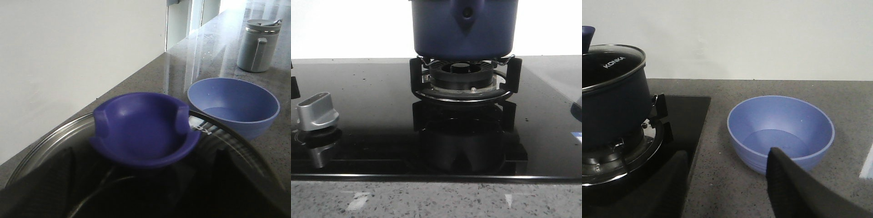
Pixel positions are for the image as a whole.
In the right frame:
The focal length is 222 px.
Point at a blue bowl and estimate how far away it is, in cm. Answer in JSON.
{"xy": [780, 132], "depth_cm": 39.8}
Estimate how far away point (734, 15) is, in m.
0.53
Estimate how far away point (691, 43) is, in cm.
56.6
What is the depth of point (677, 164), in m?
0.10
